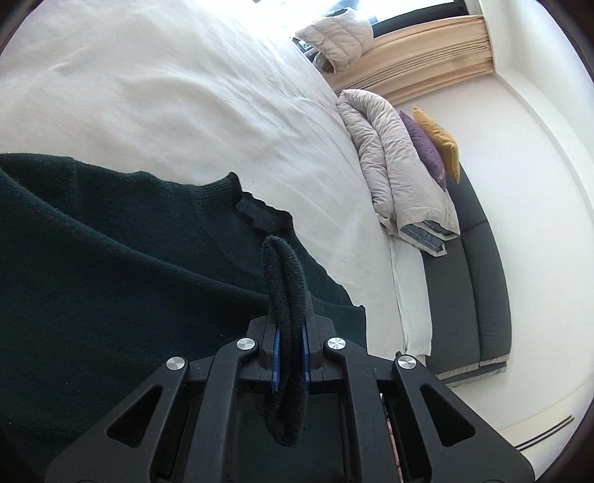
Measured point to point, the dark padded headboard at [464, 282] and the yellow pillow at [438, 139] are 77.9 cm apart.
The estimated distance from pixel [393, 226] to the rolled grey duvet at [394, 175] is 20.3 cm.
As for the dark padded headboard at [464, 282] and the rolled grey duvet at [394, 175], the farther away is the dark padded headboard.
